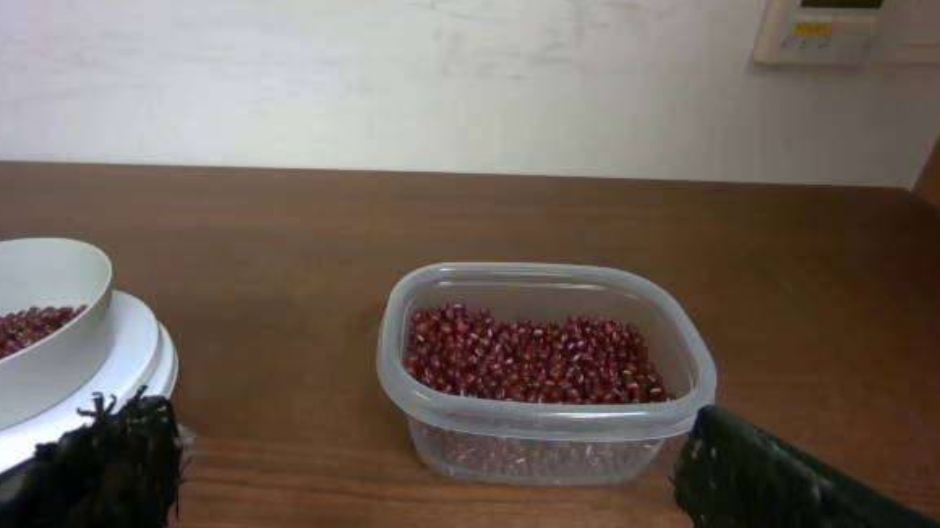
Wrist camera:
Am I, at my fingertips, closer than 40 cm to the bowl at (477,436)? Answer yes or no.
Yes.

